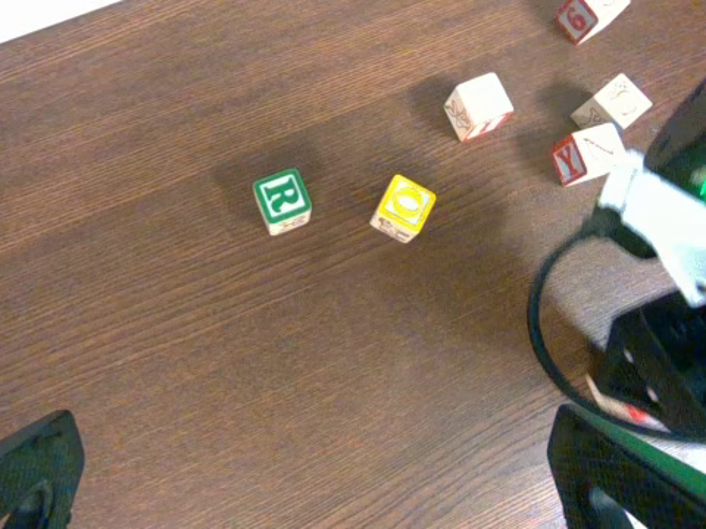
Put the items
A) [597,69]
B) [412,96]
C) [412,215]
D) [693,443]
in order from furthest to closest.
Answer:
[597,69] → [412,96] → [412,215] → [693,443]

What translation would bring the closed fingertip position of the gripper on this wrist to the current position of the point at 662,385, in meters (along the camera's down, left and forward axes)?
(0.022, -0.149, 0.133)

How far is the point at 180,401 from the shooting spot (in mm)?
297

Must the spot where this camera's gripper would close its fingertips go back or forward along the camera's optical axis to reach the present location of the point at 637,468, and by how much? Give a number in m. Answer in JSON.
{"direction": "back", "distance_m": 0.020}

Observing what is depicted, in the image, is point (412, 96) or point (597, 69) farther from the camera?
point (597, 69)

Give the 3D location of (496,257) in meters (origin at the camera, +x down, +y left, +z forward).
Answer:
(-0.005, -0.099, 0.341)

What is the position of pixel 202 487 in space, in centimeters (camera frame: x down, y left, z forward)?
(13.9, 9.4, 29.0)

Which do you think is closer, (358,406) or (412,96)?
(358,406)

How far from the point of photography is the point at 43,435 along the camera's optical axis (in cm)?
7.8

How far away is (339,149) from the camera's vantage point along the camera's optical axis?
0.340m

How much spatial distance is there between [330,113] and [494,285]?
16.8 centimetres

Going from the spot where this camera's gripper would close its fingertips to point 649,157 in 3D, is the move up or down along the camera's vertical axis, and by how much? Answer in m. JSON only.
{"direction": "up", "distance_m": 0.073}

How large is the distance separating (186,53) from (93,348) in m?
0.217

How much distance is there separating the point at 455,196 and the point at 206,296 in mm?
186

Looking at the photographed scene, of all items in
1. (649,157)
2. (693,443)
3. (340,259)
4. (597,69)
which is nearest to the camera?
(649,157)

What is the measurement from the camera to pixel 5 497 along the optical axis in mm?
69

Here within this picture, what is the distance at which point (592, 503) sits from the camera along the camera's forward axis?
0.278 feet

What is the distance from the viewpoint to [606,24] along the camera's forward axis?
14.14 inches

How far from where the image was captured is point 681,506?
0.066 meters

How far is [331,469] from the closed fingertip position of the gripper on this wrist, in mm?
228

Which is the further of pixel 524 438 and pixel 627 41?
pixel 627 41

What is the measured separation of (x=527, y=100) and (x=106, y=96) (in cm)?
30.7

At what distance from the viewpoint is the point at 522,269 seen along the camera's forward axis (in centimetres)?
34.2

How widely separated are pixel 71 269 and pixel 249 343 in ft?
0.419

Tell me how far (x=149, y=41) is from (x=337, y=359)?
26.5 centimetres

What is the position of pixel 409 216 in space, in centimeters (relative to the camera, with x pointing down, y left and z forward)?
(-3.0, -3.5, 30.6)

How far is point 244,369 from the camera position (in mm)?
306
